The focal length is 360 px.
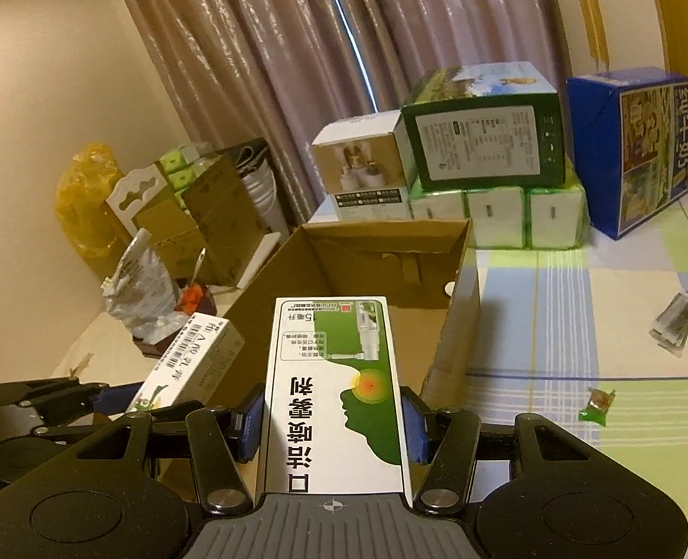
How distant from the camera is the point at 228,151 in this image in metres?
1.602

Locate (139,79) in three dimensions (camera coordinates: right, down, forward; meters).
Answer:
(-1.089, -1.117, 1.536)

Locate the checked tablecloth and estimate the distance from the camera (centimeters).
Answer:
[576,320], 36.3 centimeters

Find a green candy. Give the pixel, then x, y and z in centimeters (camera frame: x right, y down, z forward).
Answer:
[596, 405], at (24.9, 11.7, 27.7)

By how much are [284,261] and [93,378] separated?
1.112 m

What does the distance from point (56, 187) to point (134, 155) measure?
47.6cm

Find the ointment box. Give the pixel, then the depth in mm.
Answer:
(192, 357), 221 mm

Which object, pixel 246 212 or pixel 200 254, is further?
pixel 246 212

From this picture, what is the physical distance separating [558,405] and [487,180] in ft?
0.960

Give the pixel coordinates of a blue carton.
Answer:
(634, 145)

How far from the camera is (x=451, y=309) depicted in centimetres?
26.7

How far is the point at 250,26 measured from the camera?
127.0 cm

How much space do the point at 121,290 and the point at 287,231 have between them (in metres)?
0.955

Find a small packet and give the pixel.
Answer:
(678, 316)

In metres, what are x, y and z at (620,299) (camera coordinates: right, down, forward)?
(0.344, 0.017, 0.357)

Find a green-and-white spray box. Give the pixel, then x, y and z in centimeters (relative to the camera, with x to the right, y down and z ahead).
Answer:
(336, 387), at (-0.3, 3.9, 12.8)

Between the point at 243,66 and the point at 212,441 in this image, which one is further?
the point at 243,66

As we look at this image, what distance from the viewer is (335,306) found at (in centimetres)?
15.7

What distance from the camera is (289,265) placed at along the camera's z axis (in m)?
0.435

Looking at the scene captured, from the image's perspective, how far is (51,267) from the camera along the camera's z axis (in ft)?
3.973

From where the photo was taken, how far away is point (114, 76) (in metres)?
1.390

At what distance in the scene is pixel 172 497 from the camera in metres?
0.050

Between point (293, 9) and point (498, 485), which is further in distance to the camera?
point (293, 9)
